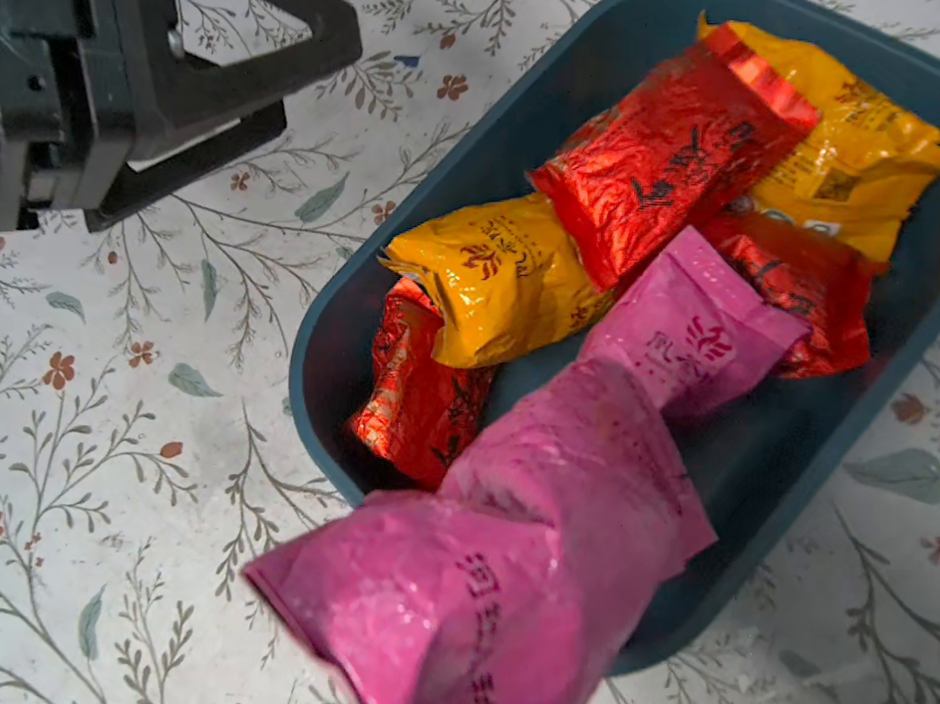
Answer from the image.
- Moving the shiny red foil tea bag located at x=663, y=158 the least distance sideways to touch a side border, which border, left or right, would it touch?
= right
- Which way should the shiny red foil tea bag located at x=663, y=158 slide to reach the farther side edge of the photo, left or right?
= left
